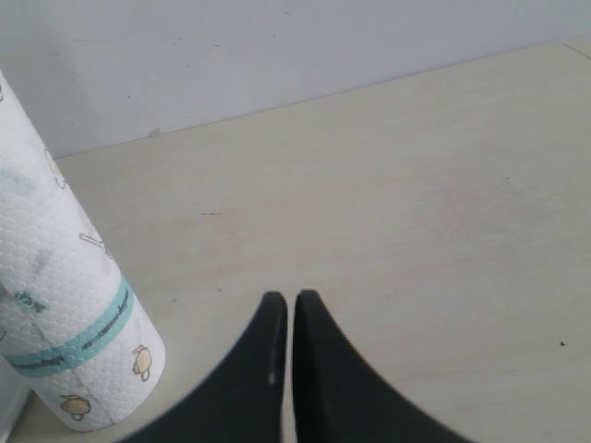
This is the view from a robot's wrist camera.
Prompt: Would you say the paper towel roll is less than 10 centimetres from the gripper's fingertips? Write 1 for yes and 0 for no.
Response: 0

Prompt: Is the gripper more to the left than the white tray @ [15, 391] is? Write 1 for yes and 0 for no.
Response: 0

Prompt: Along the approach vector, what's the offset from the TCP to the white tray?
Response: approximately 17.1 centimetres

